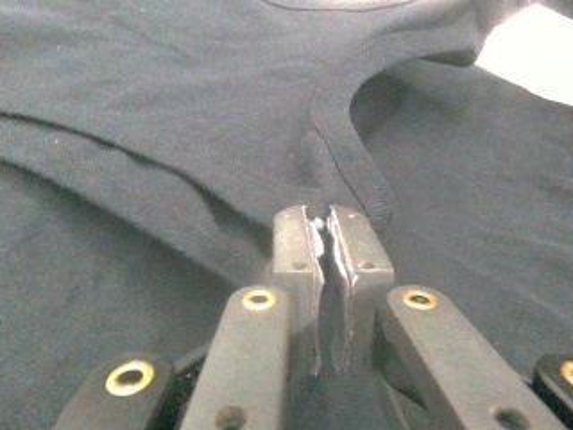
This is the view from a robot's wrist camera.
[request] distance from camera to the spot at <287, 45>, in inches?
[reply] I'd estimate 10.3 in.
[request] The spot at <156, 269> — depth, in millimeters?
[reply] Depth: 160 mm.
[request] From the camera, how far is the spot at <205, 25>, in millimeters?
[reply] 266 mm from the camera.
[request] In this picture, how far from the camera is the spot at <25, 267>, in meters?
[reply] Depth: 0.151 m.
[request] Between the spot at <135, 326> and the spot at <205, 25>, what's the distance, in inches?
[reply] roughly 8.3 in
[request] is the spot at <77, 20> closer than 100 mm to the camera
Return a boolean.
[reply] false
